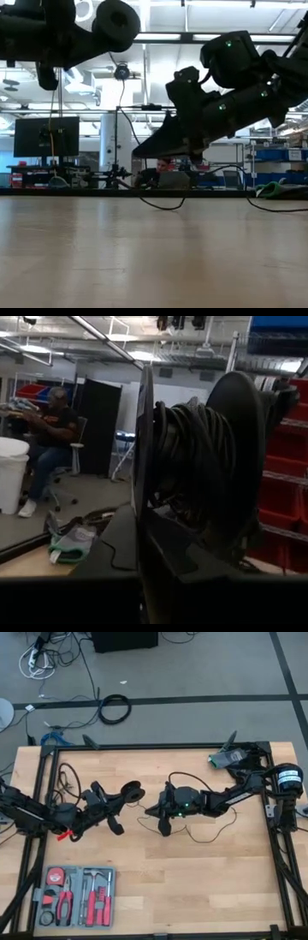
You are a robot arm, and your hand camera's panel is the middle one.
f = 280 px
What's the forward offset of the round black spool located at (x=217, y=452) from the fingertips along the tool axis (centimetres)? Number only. 1.2
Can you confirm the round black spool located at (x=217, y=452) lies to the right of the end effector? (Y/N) Y.
